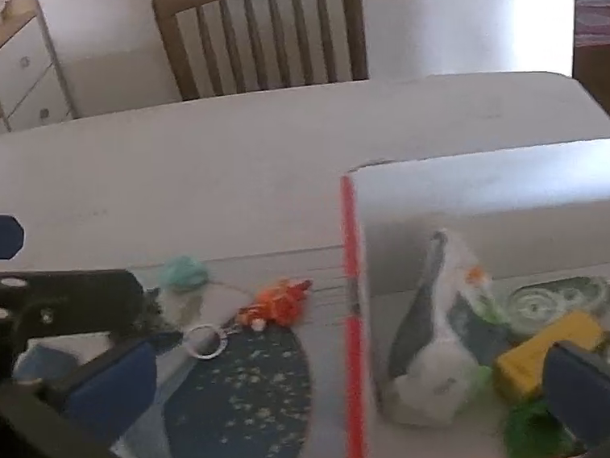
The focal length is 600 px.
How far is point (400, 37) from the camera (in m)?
1.387
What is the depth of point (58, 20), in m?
1.288
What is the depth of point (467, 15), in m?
1.360
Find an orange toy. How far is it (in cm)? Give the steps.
Pixel: (278, 305)
Opposite edges: (254, 330), (305, 280)
Span in pixels = √((305 - 254)² + (330 - 280)²) = 71 px
True span ≈ 5.3 cm
Distance from the camera = focal length · true span / span in pixels = 600 · 5.3 / 71 = 44.8 cm
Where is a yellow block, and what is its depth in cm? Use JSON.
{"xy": [520, 370], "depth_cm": 32.5}
